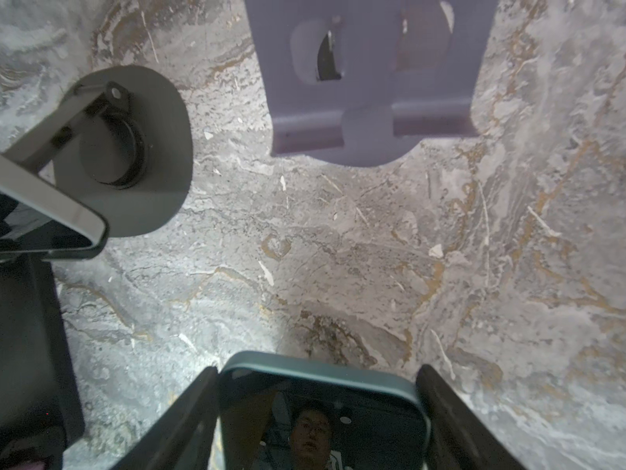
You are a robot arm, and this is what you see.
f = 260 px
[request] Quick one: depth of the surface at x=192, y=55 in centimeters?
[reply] 13.4
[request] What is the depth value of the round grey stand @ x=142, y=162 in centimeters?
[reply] 13.8
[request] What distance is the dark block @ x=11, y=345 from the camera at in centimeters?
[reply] 14.8
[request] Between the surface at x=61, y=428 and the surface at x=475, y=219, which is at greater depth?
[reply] surface at x=61, y=428
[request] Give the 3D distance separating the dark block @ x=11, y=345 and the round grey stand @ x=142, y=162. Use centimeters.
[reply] 12.0
